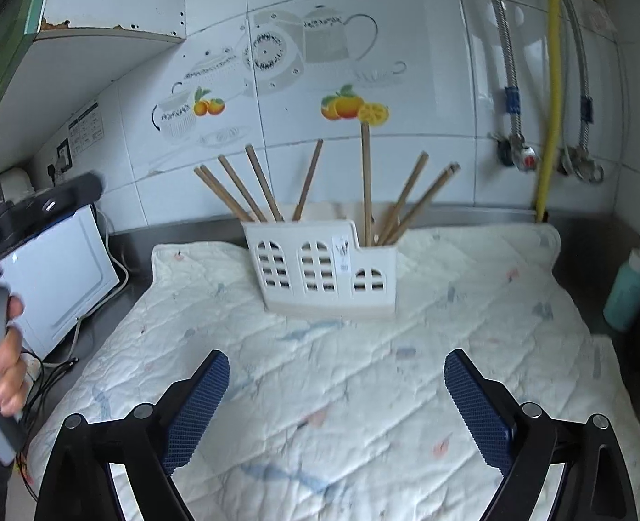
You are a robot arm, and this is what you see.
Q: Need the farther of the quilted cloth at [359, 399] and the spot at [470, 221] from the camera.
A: the spot at [470, 221]
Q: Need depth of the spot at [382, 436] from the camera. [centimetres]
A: around 21.8 centimetres
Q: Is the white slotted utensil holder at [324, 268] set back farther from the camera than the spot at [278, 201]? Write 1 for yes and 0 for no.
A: 0
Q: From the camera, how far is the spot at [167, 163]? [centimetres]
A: around 47.6 centimetres
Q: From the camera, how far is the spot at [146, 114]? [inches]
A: around 16.9 inches
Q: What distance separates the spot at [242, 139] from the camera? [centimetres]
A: around 42.8 centimetres
